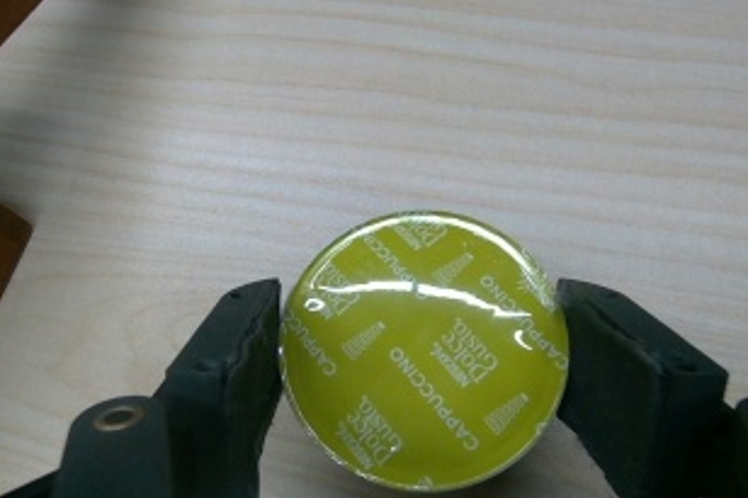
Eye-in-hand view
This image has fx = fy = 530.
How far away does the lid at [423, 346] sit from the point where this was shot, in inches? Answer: Estimated at 3.3 in.
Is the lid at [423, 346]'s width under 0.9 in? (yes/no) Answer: No
